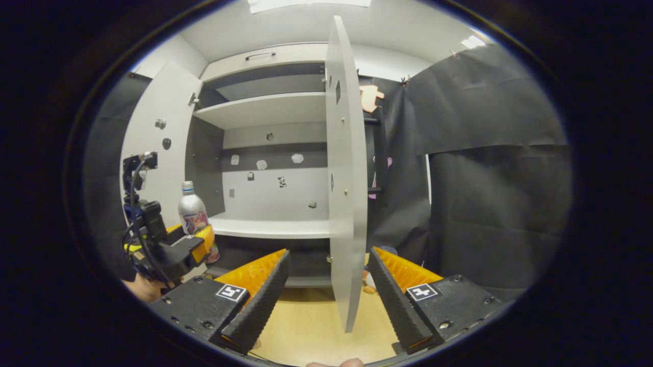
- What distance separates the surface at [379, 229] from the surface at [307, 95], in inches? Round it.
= 38
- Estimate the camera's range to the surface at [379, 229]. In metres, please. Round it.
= 1.01
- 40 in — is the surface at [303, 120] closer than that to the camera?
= yes
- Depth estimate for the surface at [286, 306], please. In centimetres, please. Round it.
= 43
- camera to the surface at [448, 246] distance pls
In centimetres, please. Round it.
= 65
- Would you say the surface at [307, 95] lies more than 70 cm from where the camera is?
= no
